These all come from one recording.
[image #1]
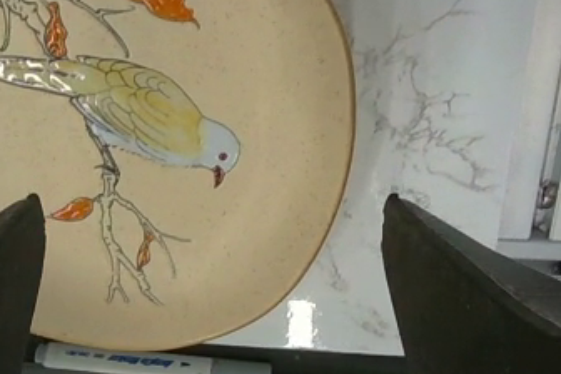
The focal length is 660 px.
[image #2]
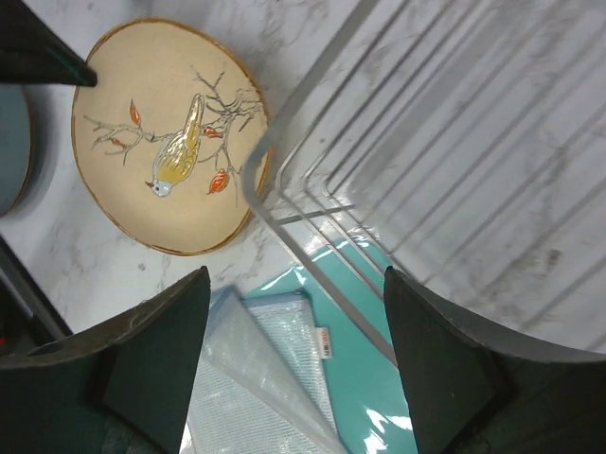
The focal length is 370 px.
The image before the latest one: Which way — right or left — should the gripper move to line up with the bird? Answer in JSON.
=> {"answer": "left"}
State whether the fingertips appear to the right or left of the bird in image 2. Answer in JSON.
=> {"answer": "right"}
